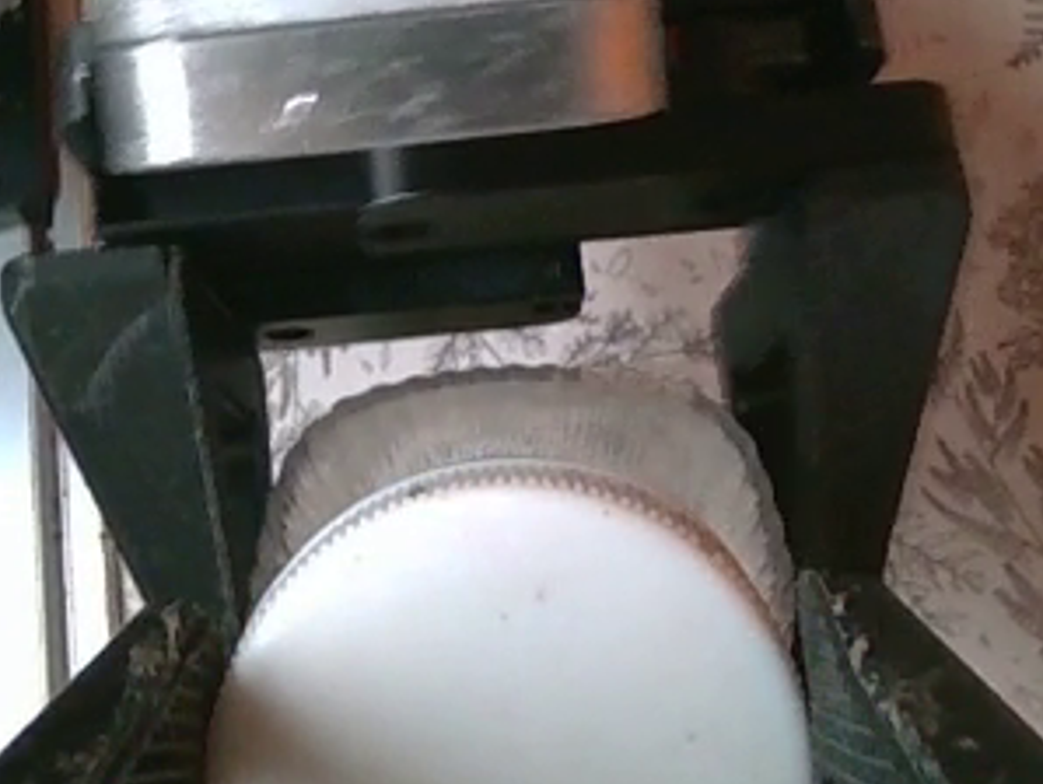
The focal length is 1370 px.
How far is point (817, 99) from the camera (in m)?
0.158
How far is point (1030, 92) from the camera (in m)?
0.377
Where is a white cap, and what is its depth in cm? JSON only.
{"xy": [505, 768], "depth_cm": 8.7}
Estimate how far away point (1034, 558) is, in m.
0.316
